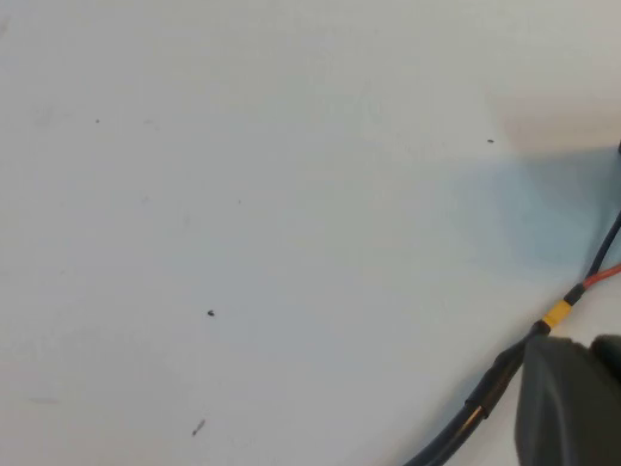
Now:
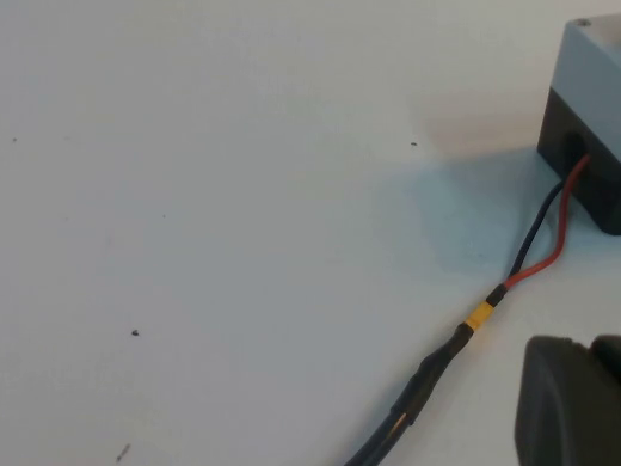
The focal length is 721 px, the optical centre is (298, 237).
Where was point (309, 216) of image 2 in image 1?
[383, 209]
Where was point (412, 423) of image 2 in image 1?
[487, 416]
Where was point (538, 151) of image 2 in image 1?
[619, 152]
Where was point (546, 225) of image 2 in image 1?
out of view
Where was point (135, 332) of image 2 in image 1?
[211, 312]
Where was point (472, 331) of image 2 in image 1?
[549, 329]
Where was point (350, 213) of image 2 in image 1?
[424, 207]
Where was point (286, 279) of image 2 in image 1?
[359, 268]
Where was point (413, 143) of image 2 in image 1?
[490, 140]
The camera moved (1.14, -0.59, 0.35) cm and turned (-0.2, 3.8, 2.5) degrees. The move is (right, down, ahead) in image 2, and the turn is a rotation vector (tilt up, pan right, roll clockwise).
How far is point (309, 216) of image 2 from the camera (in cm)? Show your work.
Match in image 1: (383, 209)
Lens distortion: small
With the camera's turn undone = (383, 209) rotated by (0.2, -3.8, -2.5) degrees = (334, 204)
Shift in x = 334 - 309 = 25 px
Pixels from centre = 334 - 298 = 36 px
Depth = (focal length · move right - pixels from centre · move ahead) / shift = (721 · 1.14 - 36 · 0.35) / 25 = (821.94 - 12.6) / 25 = 809.34 / 25 = 32.4 cm
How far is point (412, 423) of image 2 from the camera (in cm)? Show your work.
Match in image 1: (487, 416)
Lens distortion: small
With the camera's turn undone = (487, 416) rotated by (0.2, -3.8, -2.5) degrees = (444, 403)
Shift in x = 444 - 412 = 32 px
Pixels from centre = 444 - 298 = 146 px
Depth = (focal length · move right - pixels from centre · move ahead) / shift = (721 · 1.14 - 146 · 0.35) / 32 = (821.94 - 51.1) / 32 = 770.84 / 32 = 24.1 cm
